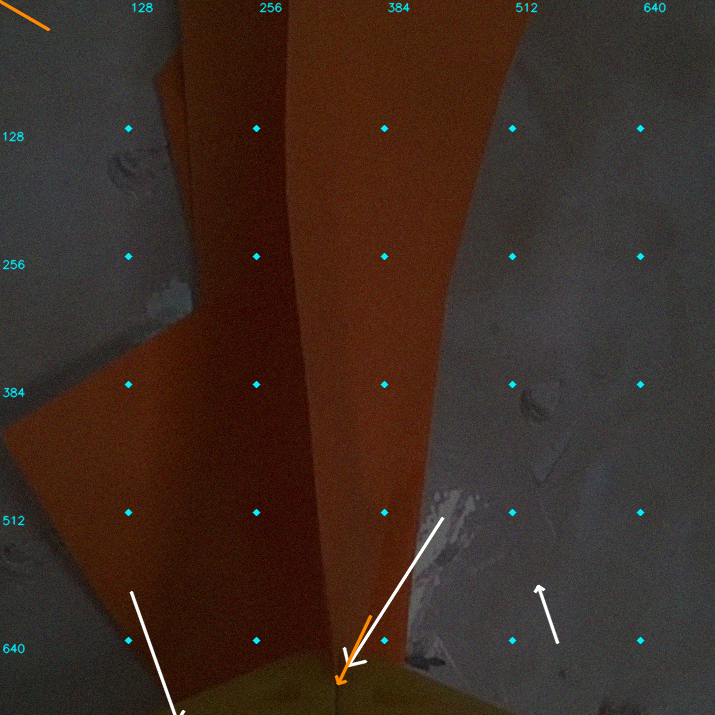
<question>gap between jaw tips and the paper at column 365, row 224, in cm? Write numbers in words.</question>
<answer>Seven centimetres.</answer>
